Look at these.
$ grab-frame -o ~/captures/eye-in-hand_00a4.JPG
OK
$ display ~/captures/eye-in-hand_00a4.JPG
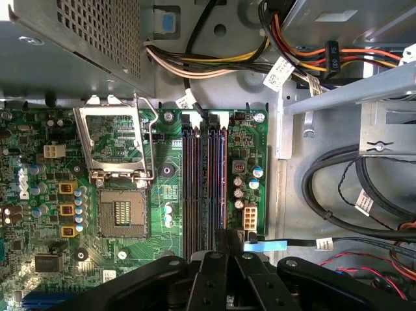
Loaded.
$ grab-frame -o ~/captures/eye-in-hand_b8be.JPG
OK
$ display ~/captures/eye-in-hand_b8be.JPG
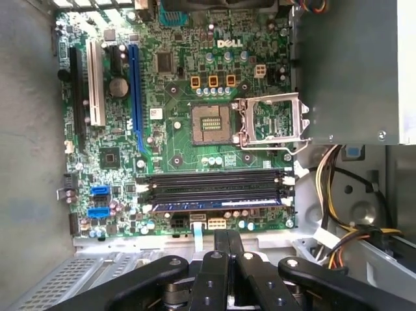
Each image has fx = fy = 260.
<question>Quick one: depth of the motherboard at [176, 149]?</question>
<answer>I'd estimate 275 mm.</answer>
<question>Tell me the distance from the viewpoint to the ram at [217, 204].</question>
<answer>Around 261 mm.</answer>
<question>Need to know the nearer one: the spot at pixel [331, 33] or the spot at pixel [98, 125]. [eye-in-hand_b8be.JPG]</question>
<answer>Looks like the spot at pixel [331, 33].</answer>
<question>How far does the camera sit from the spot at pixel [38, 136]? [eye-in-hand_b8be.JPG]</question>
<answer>Estimated at 238 mm.</answer>
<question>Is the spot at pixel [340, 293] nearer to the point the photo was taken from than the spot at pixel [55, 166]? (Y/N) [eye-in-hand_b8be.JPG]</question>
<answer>Y</answer>
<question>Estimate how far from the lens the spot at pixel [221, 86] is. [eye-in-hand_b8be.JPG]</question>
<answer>270 mm from the camera.</answer>
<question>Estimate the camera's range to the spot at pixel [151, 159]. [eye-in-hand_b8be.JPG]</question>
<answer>About 276 mm from the camera.</answer>
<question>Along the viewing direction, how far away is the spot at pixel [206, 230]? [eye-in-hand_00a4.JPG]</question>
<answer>Roughly 209 mm.</answer>
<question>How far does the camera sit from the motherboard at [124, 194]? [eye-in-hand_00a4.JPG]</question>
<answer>Its depth is about 210 mm.</answer>
